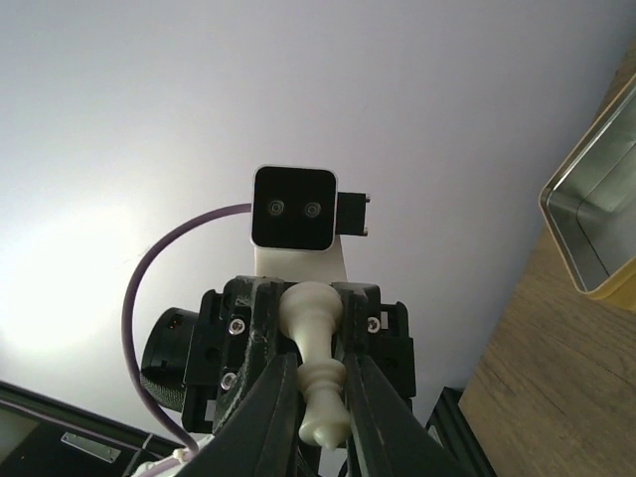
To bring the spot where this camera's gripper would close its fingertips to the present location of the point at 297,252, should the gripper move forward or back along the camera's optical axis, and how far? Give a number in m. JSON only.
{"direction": "forward", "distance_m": 0.106}

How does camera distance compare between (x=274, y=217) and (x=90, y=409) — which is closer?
(x=274, y=217)

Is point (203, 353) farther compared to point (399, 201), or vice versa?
point (399, 201)

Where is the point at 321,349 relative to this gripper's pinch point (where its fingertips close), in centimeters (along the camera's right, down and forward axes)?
(0.0, -0.8, -0.2)

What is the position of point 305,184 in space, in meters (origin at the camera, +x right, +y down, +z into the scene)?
(-0.005, -0.027, 0.198)

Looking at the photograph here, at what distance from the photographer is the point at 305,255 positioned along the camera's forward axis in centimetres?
20.1

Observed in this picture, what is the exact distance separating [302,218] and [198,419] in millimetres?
105

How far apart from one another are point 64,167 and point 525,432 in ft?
2.50

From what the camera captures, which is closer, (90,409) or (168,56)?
(168,56)

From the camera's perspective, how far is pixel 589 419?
364 mm

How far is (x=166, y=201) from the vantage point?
0.63m

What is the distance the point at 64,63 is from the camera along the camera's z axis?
1.975 feet

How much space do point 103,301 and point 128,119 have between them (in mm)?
313

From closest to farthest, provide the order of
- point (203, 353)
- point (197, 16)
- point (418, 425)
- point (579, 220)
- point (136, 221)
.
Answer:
1. point (418, 425)
2. point (203, 353)
3. point (579, 220)
4. point (197, 16)
5. point (136, 221)

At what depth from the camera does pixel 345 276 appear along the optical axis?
0.20m

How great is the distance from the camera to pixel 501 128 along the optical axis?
0.59 m

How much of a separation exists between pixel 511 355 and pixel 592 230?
0.19m

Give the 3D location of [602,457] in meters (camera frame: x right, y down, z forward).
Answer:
(0.252, 0.193, 0.338)

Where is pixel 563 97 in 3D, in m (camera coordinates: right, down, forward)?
(0.376, -0.213, 0.582)

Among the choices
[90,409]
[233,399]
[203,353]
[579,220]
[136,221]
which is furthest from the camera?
[90,409]

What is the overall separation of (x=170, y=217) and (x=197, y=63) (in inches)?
9.69

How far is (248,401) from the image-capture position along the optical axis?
0.07 m

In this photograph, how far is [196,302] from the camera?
65.2 cm

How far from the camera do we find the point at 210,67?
596 mm

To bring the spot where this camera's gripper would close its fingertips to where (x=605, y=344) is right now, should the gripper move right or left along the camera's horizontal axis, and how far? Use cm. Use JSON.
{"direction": "right", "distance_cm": 28.3}

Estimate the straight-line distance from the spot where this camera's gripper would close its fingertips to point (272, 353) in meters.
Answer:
0.02

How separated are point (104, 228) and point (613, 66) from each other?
0.83 m
